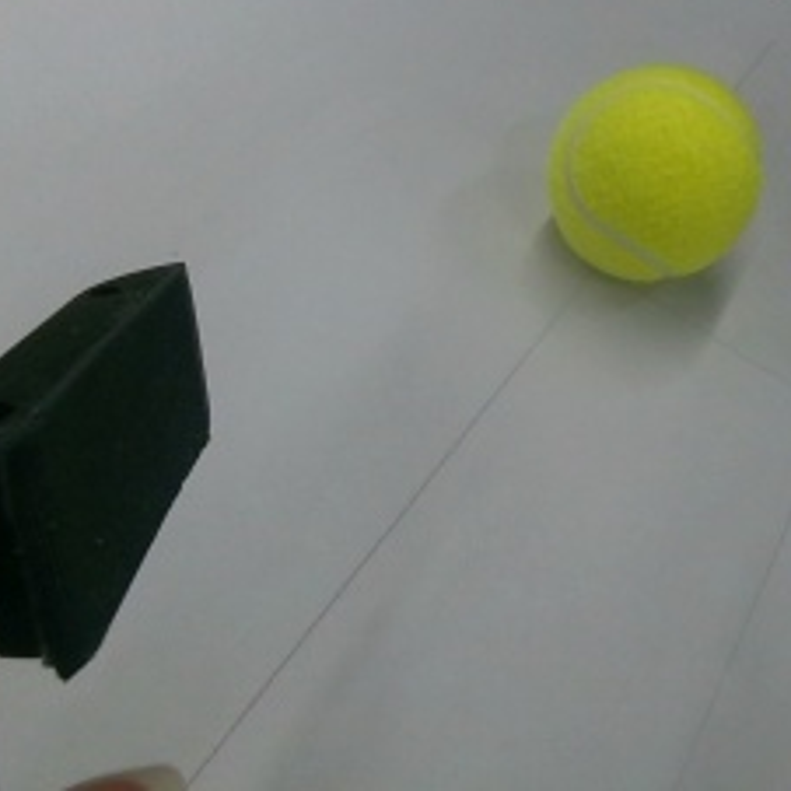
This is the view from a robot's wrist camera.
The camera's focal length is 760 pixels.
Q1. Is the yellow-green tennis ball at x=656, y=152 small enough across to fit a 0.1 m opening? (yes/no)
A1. Yes

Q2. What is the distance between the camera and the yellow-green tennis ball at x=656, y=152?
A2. 21.4 cm

